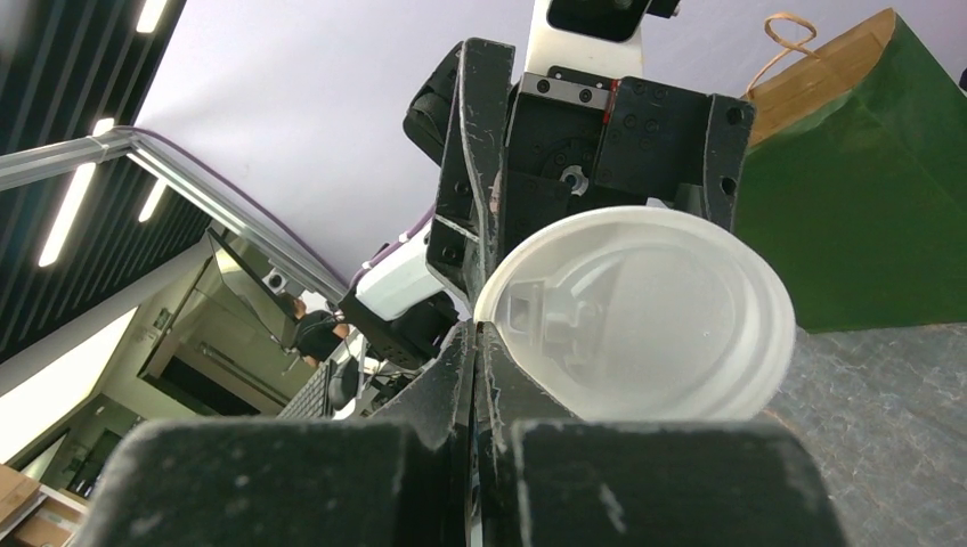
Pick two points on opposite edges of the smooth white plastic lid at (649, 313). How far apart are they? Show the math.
True size ~ 10.1 cm
Edge pixels: (474, 313), (793, 313)
Apparent size = 793 - 474 = 319 px
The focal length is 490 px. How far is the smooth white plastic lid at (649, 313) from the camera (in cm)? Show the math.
Distance = focal length * true size / apparent size = 490 * 10.1 / 319 = 15.5 cm
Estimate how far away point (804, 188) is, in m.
0.438
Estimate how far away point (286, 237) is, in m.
0.908
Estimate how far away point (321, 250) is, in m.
0.916
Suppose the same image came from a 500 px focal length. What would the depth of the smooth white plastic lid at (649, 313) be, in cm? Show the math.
Distance = focal length * true size / apparent size = 500 * 10.1 / 319 = 15.8 cm
